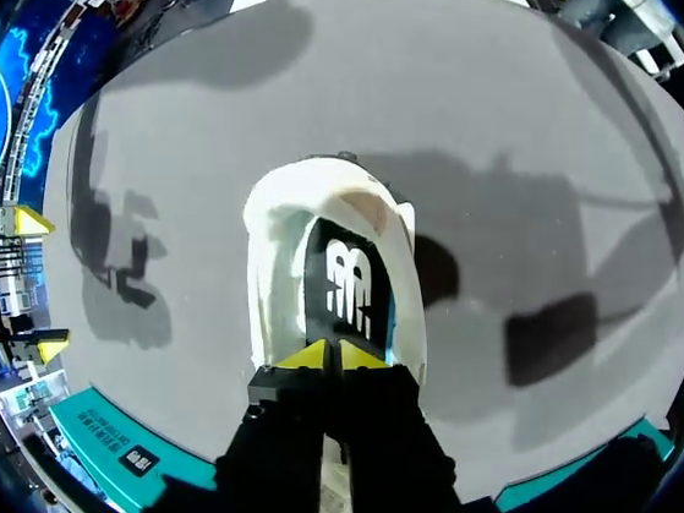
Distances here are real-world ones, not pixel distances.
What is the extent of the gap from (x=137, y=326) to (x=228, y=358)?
0.15 m

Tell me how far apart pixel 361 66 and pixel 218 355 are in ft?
0.98

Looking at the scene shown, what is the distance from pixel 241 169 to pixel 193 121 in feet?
0.30

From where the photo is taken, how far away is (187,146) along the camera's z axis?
21.2 cm

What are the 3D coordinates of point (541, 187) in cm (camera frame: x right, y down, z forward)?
(16.6, -5.5, 16.3)

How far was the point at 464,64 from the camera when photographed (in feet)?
0.54

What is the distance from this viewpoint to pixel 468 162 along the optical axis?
173 millimetres

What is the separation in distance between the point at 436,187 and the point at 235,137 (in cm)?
17.7

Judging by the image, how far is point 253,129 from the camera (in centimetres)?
19.9

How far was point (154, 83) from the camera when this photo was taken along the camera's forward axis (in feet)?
0.71

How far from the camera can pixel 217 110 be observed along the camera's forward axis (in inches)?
8.04

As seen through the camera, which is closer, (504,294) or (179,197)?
(504,294)

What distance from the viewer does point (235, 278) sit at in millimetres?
211

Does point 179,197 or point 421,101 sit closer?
point 421,101

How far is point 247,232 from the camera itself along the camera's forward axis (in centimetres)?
20.6

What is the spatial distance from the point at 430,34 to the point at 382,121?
115 millimetres

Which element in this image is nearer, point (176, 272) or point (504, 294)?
point (504, 294)

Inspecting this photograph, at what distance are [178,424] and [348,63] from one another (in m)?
0.47

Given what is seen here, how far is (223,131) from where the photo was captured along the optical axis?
0.670 feet

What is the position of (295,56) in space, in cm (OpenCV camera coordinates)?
(-4.5, -18.7, 18.8)

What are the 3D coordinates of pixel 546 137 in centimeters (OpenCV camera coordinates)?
(18.0, -10.3, 15.7)
